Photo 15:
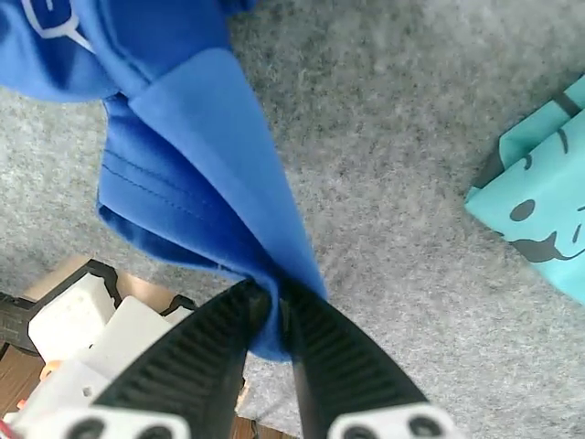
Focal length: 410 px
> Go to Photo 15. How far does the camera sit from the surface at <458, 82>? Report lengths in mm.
172 millimeters.
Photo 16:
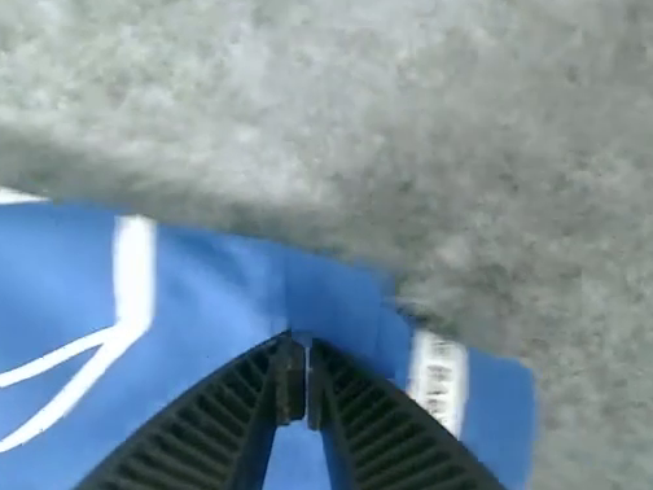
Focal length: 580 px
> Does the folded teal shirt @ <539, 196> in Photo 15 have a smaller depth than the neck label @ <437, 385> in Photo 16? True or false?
False.
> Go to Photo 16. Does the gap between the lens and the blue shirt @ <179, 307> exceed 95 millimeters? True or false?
True.
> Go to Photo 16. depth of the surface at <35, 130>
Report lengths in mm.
126 millimeters.
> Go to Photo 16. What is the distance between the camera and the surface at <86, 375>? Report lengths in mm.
135 millimeters.
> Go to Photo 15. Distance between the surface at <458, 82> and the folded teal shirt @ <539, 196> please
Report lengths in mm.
57 millimeters.
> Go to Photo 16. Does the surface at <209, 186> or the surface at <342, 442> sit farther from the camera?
The surface at <209, 186>.
